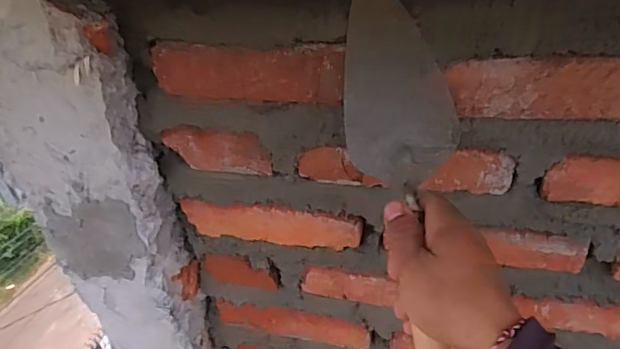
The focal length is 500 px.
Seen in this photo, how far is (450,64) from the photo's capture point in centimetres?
38.2

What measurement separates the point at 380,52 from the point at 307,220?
19.2 cm

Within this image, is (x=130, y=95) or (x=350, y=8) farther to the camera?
(x=130, y=95)

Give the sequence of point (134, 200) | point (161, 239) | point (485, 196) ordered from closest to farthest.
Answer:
1. point (485, 196)
2. point (134, 200)
3. point (161, 239)

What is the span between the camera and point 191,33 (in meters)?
0.429

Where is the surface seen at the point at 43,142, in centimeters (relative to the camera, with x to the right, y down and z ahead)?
(-24.9, -2.9, 49.3)

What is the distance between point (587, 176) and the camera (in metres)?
0.403

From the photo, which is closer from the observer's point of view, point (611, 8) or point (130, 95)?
point (611, 8)

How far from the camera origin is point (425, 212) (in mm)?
346

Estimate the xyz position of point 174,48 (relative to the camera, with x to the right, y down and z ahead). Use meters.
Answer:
(-0.113, -0.105, 0.439)

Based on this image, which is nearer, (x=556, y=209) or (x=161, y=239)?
(x=556, y=209)

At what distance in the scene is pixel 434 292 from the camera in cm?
28.9

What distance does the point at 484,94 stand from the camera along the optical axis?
1.268ft

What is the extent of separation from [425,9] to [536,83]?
0.101m

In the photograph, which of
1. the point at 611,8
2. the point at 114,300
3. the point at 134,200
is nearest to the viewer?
the point at 611,8

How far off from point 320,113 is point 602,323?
1.130 feet

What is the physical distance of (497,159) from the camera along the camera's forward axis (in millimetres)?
419

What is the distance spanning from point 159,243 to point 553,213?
40.0 cm

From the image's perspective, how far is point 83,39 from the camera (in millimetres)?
422

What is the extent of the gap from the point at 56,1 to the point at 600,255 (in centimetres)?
50.9

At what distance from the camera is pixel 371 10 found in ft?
1.274

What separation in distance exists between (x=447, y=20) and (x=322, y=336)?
1.293 feet

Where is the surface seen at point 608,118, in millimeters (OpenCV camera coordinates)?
(228, -43, 375)
